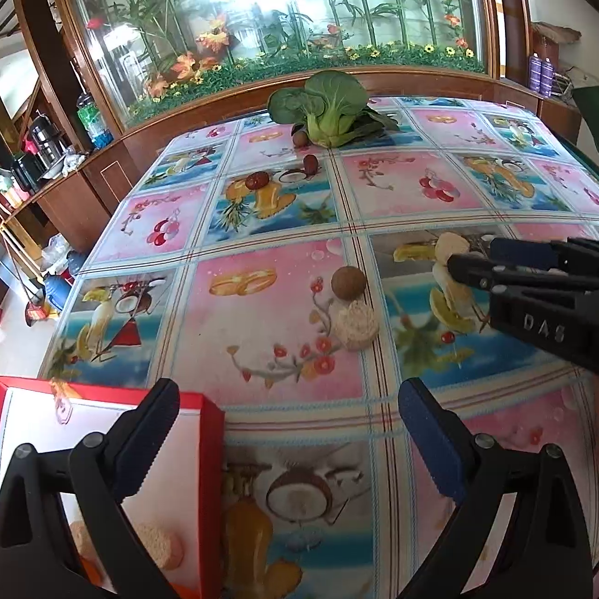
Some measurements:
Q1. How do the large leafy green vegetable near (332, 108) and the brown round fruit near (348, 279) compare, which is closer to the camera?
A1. the brown round fruit

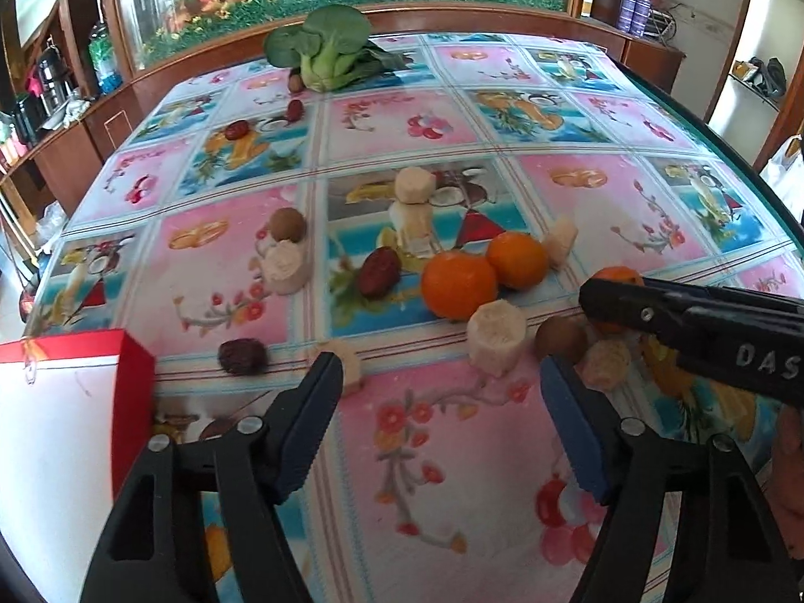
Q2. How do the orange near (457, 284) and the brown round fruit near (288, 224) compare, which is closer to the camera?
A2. the orange

